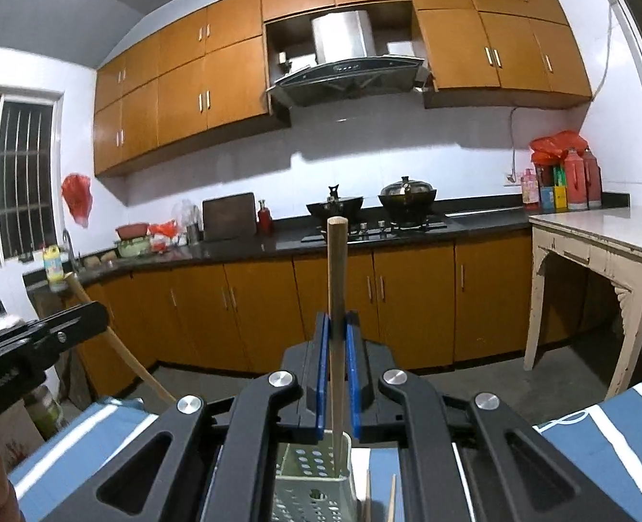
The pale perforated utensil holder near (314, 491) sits 21.1 centimeters from the camera.
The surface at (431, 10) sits 114.4 centimeters from the camera.
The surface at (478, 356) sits 136.3 centimeters from the camera.
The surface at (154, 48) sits 150.7 centimeters from the camera.
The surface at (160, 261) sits 163.1 centimeters from the camera.
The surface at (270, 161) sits 191.4 centimeters from the camera.
